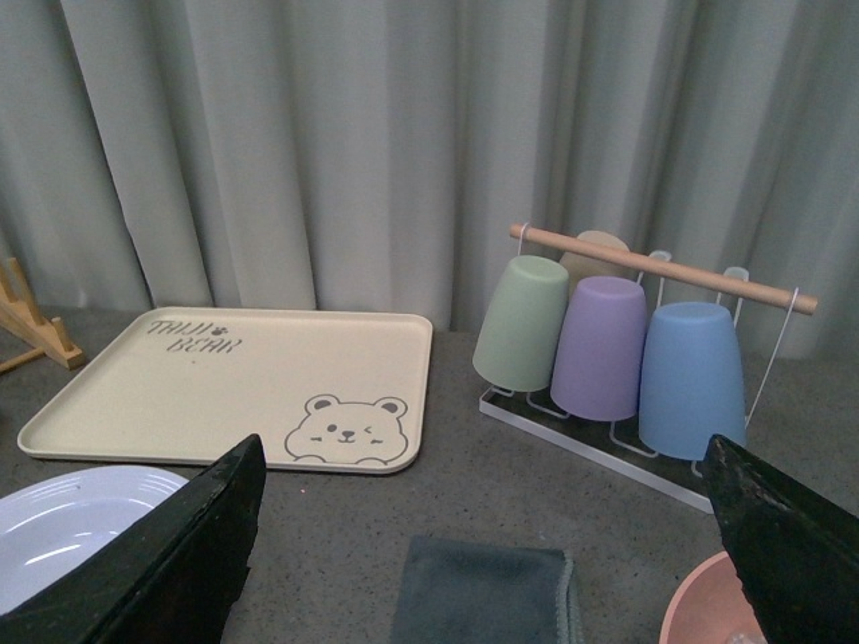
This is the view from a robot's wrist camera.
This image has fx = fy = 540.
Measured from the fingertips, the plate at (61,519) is 17 inches away.
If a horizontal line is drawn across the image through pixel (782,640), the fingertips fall above it.
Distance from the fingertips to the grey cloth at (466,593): 12 inches.
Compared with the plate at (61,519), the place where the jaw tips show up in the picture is higher.
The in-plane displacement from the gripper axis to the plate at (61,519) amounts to 11 inches to the left and 10 inches down.
